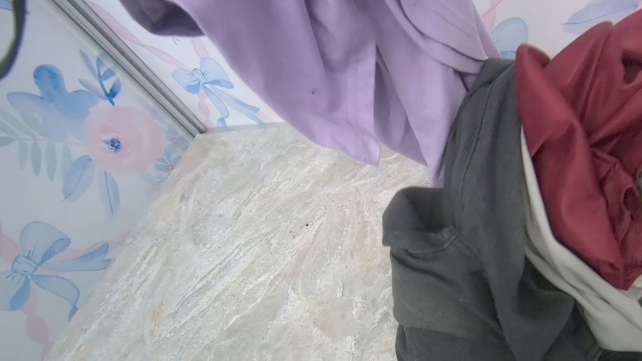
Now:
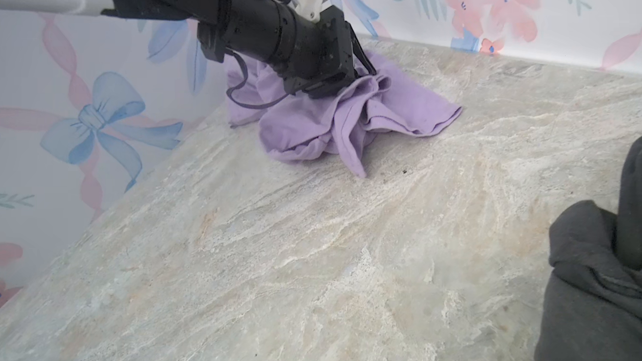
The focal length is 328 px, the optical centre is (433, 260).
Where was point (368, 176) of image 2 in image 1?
[280, 237]
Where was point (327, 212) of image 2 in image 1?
[254, 274]
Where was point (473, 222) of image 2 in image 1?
[362, 245]
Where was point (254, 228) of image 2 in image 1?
[198, 306]
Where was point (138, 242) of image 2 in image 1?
[97, 353]
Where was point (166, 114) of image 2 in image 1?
[91, 241]
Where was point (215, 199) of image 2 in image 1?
[157, 295]
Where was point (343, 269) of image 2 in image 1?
[277, 310]
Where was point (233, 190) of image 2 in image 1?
[171, 284]
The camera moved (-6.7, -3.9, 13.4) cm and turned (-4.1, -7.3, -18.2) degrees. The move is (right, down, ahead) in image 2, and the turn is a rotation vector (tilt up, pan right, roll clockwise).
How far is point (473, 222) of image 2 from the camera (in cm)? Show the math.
In image 1: (362, 245)
Lens distortion: small
Corrected for the turn = (362, 245) rotated by (4.1, 7.3, 18.2) degrees = (416, 207)
Shift in x = 416 − 473 = -57 px
Pixels from centre = 416 − 433 = -17 px
Depth = (focal length × move right − pixels from centre × move ahead) / shift = (328 × (-6.7) − (-17) × 13.4) / (-57) = (-2197.6 − (-227.8)) / (-57) = -1969.8 / (-57) = 34.6 cm
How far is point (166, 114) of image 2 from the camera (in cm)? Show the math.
In image 1: (91, 241)
Lens distortion: small, but non-square pixels can throw off triangulation
Depth by eye ≈ 56.4 cm
